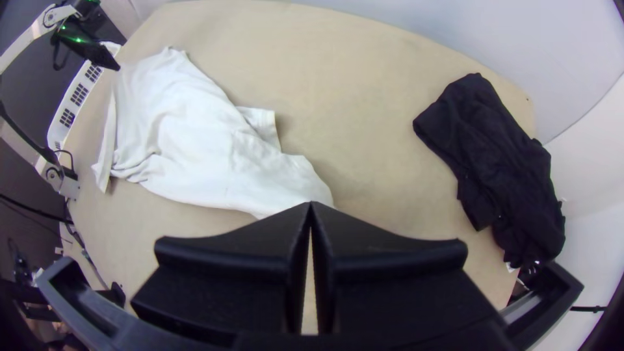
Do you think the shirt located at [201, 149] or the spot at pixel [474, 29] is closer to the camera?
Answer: shirt located at [201, 149]
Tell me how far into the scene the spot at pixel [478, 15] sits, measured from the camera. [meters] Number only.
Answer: 0.300
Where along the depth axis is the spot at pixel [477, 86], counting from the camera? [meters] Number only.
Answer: 0.277
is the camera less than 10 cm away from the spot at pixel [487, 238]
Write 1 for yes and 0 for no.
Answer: 0
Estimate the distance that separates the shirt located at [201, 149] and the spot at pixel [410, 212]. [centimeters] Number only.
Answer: 29.6
